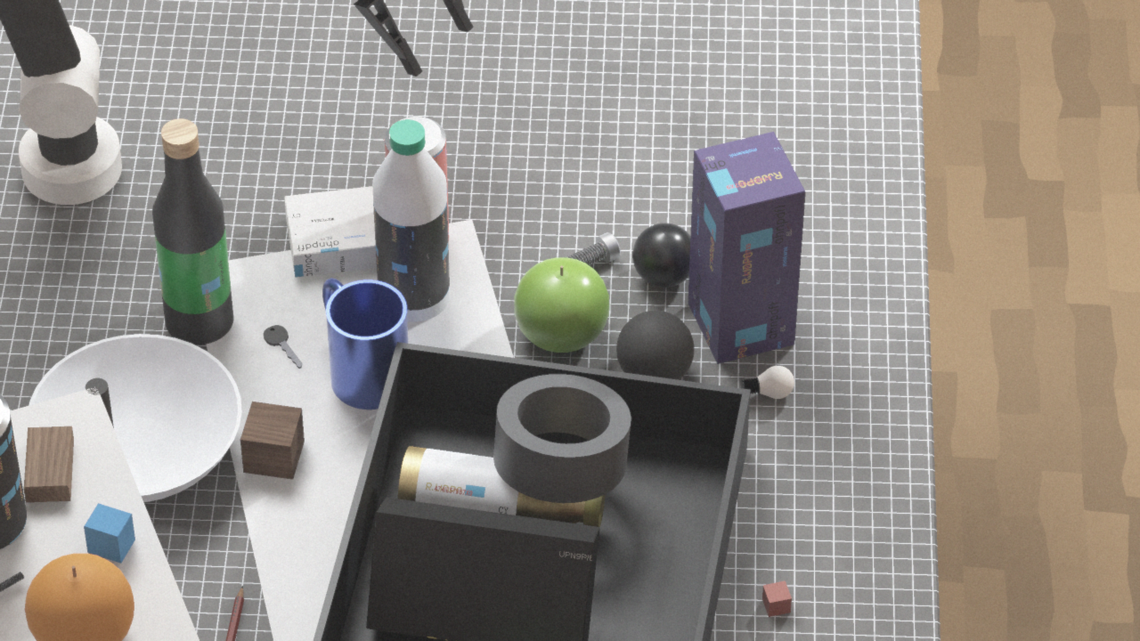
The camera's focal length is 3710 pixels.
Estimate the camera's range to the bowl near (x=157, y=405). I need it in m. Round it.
The bowl near (x=157, y=405) sits about 3.2 meters away.
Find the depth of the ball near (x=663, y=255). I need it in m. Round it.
It's roughly 3.2 meters from the lens.
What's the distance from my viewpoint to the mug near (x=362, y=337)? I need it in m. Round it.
The mug near (x=362, y=337) sits about 3.1 meters away.
